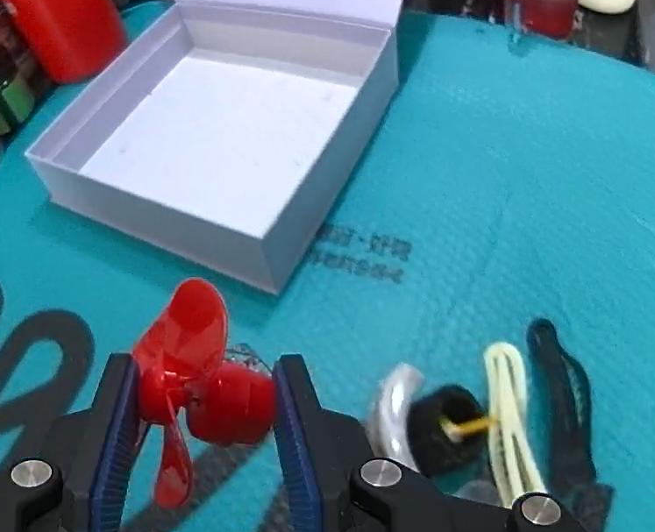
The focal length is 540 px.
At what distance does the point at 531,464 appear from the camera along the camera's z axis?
10.00 inches

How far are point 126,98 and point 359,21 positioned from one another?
219mm

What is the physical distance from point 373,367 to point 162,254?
0.169 meters

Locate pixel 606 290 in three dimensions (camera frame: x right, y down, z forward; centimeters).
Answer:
(18.5, 1.8, 32.2)

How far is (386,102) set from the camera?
42.8 centimetres

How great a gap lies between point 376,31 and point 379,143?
0.091 metres

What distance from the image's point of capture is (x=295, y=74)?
463 mm

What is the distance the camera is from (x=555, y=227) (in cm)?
35.2

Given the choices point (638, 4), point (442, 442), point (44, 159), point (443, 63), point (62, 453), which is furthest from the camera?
point (638, 4)

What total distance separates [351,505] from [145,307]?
30.0 cm

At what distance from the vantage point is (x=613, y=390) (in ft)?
0.944

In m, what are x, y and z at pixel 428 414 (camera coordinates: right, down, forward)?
(0.051, 0.072, 0.256)

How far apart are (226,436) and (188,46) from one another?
0.476m

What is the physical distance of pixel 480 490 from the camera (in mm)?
265

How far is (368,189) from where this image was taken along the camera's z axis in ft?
1.270

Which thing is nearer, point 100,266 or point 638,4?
point 100,266

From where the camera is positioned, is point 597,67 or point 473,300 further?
point 597,67

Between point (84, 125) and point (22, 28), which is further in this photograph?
point (22, 28)

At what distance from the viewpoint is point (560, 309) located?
321mm

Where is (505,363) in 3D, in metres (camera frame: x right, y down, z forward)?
(0.096, 0.051, 0.273)

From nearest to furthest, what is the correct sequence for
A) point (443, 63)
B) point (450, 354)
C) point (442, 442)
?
point (442, 442) < point (450, 354) < point (443, 63)

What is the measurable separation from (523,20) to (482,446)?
0.368 metres

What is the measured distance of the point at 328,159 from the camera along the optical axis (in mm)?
348
